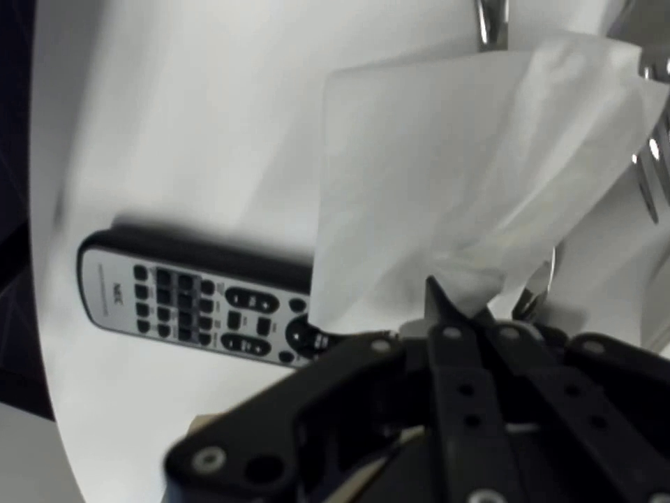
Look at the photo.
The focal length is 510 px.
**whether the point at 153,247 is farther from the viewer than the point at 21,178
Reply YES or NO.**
NO

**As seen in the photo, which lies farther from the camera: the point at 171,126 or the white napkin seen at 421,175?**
The more distant is the point at 171,126.

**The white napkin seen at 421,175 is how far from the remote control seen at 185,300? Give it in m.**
0.105 meters

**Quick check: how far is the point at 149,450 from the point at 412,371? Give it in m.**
That's roughly 0.250 meters.

